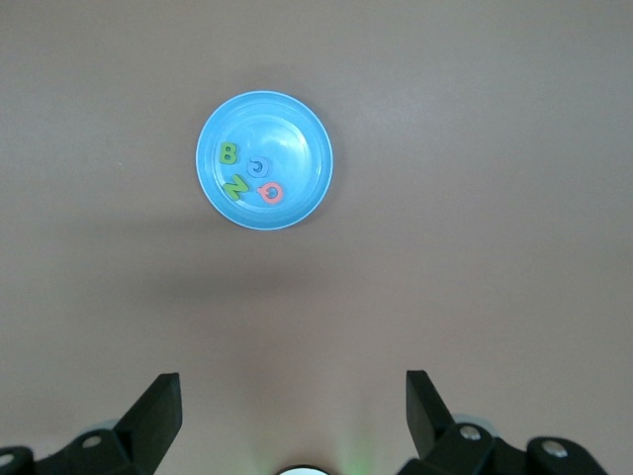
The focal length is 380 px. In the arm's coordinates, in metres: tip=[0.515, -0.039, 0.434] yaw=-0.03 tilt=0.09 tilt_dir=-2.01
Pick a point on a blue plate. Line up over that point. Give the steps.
Blue plate: at (264, 160)
Spot straight below the gripper: (319, 222)
Error right in the image: about -0.080 m
Error up in the image: about 0.093 m
Image right, in the arm's axes = (cos(yaw), sin(yaw)) = (cos(-0.03), sin(-0.03)) = (1.000, -0.030)
Image up, in the arm's axes = (-sin(yaw), cos(yaw)) = (0.030, 1.000)
Move = error right * image right + error up * image up = -0.080 * (1.000, -0.030) + 0.093 * (0.030, 1.000) = (-0.077, 0.095) m
Target = tip + move = (0.515, -0.039) + (-0.077, 0.095) = (0.438, 0.056) m
Length of the move = sqrt((-0.077)^2 + 0.095^2) = 0.122 m
Lined up already (within 0.02 m)? 0.122 >= 0.02, so no
